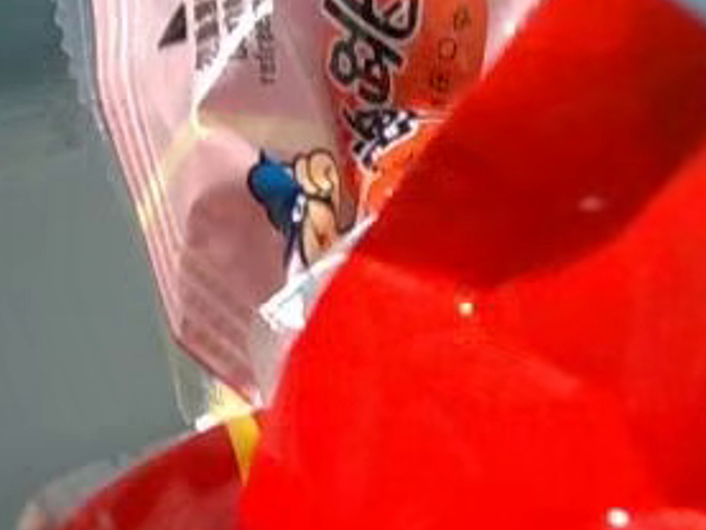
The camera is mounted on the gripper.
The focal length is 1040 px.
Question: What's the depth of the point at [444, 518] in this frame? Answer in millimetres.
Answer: The depth is 61mm.

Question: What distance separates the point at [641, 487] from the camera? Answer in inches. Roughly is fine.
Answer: 2in from the camera.

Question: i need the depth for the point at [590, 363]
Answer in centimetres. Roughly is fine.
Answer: 6cm, roughly.

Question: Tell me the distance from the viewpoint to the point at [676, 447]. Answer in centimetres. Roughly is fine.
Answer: Estimated at 6cm.

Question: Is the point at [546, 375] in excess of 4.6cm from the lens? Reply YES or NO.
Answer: YES.

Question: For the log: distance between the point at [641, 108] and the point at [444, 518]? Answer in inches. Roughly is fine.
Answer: Close to 1in.

